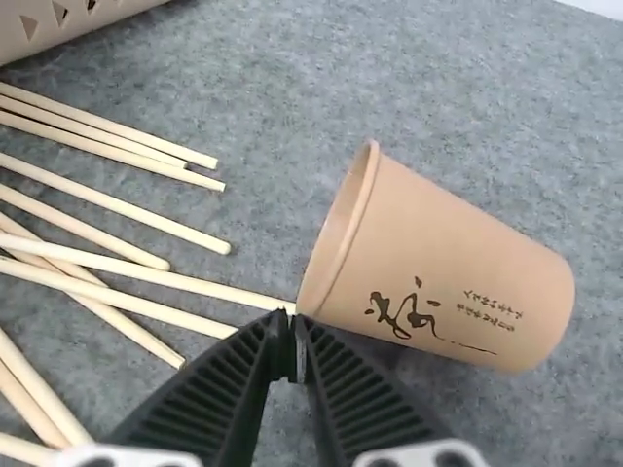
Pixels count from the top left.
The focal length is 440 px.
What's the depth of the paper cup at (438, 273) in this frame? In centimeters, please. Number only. 12.7
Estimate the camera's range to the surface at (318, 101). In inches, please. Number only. 7.9
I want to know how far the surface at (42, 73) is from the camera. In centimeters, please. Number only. 18.6
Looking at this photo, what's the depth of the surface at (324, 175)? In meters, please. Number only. 0.186
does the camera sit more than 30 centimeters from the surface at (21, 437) nope
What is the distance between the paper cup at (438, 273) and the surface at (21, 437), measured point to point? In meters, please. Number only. 0.139
